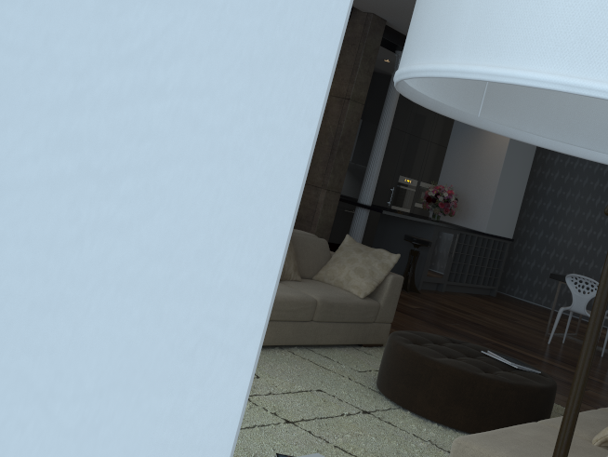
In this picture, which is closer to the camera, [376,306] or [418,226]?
[376,306]

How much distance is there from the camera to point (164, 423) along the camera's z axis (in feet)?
0.86

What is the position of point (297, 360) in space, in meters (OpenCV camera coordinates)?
(-0.04, 0.83, 5.24)

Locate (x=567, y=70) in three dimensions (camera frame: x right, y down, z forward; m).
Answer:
(0.26, -0.16, 0.81)

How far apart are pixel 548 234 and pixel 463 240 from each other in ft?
7.68

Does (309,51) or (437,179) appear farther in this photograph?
(437,179)

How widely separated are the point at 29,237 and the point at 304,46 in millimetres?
108

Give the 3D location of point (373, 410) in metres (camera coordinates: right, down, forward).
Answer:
(0.38, 0.99, 4.55)

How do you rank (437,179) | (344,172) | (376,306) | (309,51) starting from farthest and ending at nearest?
(437,179), (344,172), (376,306), (309,51)

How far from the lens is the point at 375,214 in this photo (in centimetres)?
1369

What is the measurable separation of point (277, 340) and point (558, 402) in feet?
7.40

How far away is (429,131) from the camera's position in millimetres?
14304

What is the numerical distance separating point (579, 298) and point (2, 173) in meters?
9.25

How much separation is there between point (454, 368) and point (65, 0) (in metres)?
4.53

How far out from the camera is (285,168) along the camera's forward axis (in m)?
0.27

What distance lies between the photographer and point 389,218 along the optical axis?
11.4 meters

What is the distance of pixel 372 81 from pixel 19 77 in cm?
1351

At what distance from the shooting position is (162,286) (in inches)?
9.7

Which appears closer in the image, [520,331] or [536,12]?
[536,12]

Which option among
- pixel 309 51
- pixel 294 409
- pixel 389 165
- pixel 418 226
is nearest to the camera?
pixel 309 51

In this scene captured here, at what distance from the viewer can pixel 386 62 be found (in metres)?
12.1

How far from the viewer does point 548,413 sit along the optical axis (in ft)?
15.6

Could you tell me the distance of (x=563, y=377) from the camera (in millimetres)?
7227
